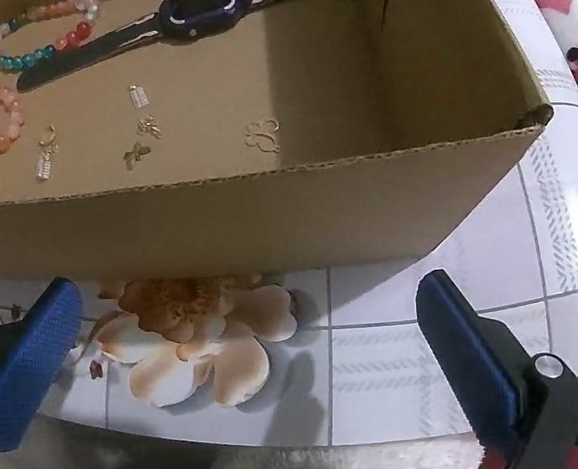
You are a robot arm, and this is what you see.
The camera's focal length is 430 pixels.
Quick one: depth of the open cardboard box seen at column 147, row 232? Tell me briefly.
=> The camera is 11 cm from the open cardboard box seen at column 147, row 232.
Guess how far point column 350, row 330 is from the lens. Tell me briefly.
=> Roughly 18 cm from the viewpoint.
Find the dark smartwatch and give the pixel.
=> column 198, row 9
